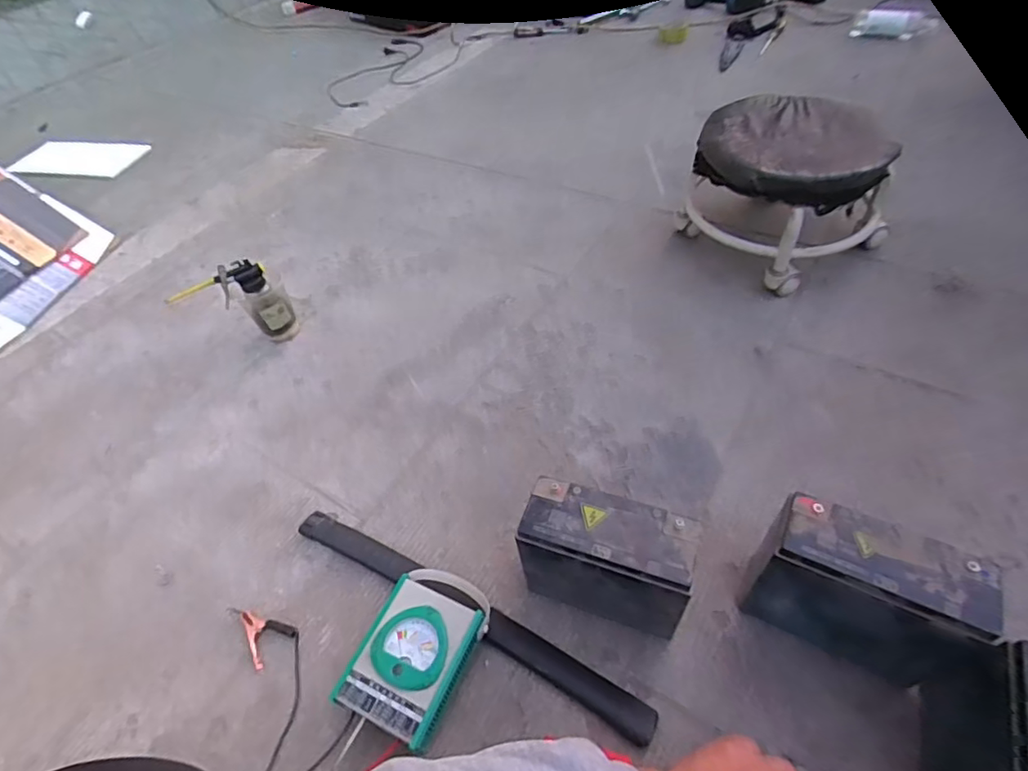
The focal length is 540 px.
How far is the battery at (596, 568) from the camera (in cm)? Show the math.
Endpoints: (519, 522), (692, 584)
Actual size ≈ 19.9 cm
Size in the image = √((692 − 519)² + (584 − 522)²) = 184 px
Depth = focal length × actual size ÷ size in the image = 540 × 19.9 ÷ 184 = 58.4 cm
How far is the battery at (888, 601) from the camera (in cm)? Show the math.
Endpoints: (753, 555), (1002, 648)
Actual size ≈ 27.4 cm
Size in the image = √((1002 − 753)² + (648 − 555)²) = 266 px
Depth = focal length × actual size ÷ size in the image = 540 × 27.4 ÷ 266 = 55.6 cm
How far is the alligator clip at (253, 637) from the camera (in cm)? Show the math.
Endpoints: (230, 608), (259, 672)
Actual size ≈ 8.5 cm
Size in the image = √((259 − 230)² + (672 − 608)²) = 70 px
Depth = focal length × actual size ÷ size in the image = 540 × 8.5 ÷ 70 = 65.6 cm
